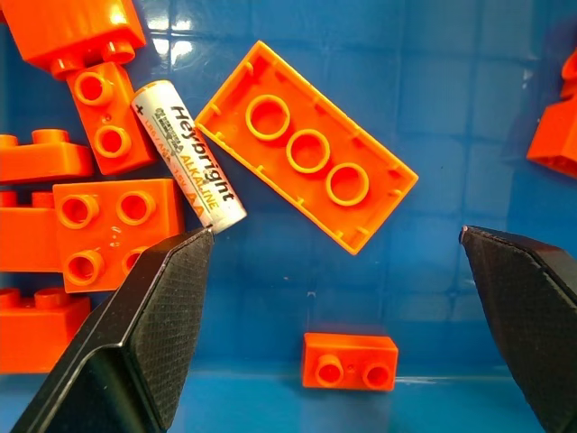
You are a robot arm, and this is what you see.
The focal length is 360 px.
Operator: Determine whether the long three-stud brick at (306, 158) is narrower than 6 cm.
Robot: yes
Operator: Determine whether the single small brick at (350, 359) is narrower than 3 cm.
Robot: yes
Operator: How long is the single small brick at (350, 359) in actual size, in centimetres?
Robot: 3.3
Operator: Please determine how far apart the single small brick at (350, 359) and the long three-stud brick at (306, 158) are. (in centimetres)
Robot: 7.0
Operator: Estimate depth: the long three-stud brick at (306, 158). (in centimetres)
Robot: 11.5
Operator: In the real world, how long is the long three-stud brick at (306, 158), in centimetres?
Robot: 6.6
